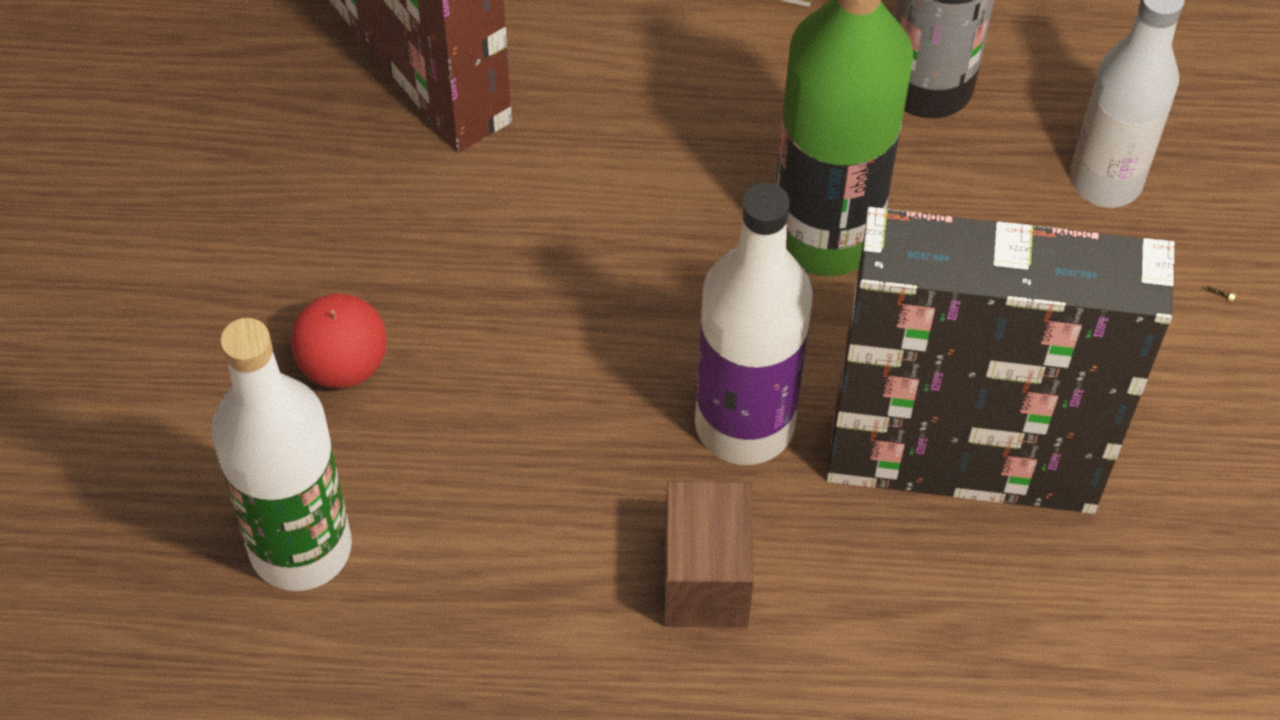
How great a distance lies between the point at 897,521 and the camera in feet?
5.884

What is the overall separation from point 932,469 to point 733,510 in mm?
163

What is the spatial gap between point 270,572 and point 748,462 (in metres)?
0.363

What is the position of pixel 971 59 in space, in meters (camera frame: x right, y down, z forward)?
(0.263, -0.239, 1.919)

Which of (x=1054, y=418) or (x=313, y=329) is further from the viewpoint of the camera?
(x=313, y=329)

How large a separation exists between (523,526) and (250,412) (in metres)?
0.290

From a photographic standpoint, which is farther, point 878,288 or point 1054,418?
point 1054,418

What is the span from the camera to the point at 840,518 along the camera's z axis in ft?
5.887

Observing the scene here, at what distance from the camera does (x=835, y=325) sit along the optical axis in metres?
1.876

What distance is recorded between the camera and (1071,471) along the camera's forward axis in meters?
1.745

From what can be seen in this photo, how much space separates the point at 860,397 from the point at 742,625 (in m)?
0.192

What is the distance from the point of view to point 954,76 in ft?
6.322

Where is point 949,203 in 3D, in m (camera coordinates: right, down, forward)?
(0.248, -0.125, 1.933)

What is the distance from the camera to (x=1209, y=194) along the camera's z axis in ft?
6.364

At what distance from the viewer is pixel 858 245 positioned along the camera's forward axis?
1.869m

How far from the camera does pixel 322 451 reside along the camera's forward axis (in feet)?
5.330

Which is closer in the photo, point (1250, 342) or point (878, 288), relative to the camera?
point (878, 288)

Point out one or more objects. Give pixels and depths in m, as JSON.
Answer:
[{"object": "bottle", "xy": [279, 466], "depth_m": 1.597}]
